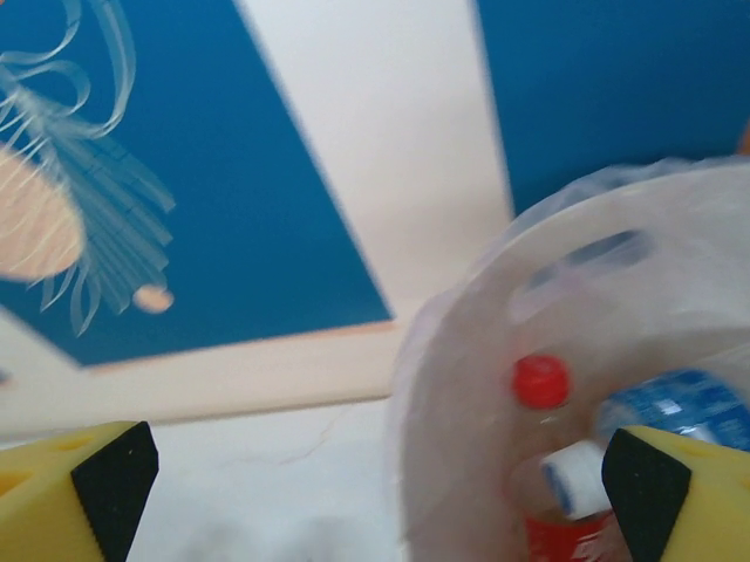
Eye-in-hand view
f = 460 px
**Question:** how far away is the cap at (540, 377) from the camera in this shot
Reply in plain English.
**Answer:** The cap at (540, 377) sits about 9.7 in away.

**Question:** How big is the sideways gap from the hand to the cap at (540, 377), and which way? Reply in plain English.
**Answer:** 3.5 in to the right.

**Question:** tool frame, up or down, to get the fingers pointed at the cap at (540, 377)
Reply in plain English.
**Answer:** Go down.

